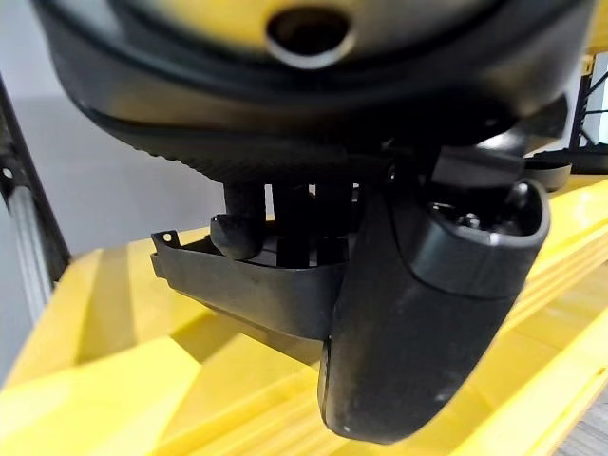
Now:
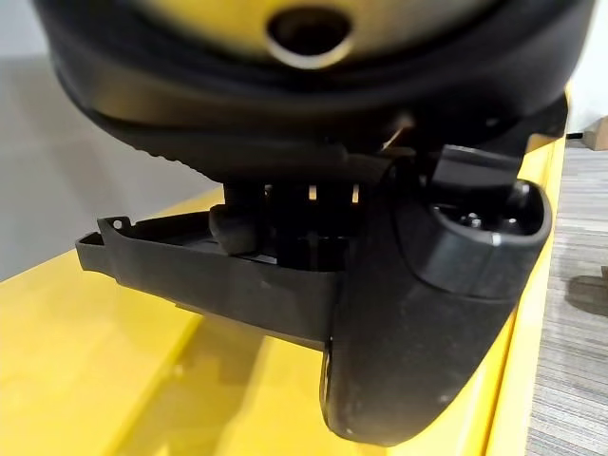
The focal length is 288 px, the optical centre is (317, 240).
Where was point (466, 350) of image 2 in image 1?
on the gripper
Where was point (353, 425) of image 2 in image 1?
on the gripper
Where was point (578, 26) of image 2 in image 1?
on the gripper
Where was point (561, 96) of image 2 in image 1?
on the gripper
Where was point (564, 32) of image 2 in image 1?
on the gripper
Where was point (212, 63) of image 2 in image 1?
on the gripper
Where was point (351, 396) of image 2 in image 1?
on the gripper
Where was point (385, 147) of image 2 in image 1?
on the gripper
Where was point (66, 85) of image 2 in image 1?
on the gripper
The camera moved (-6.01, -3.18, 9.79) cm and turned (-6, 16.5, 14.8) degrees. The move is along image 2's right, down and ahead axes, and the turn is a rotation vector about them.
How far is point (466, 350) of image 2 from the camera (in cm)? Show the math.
Match in image 1: it moves with the camera, so can't triangulate
Estimated depth ~ 6.3 cm
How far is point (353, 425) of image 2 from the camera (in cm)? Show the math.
Match in image 1: it moves with the camera, so can't triangulate
Estimated depth ~ 8.1 cm
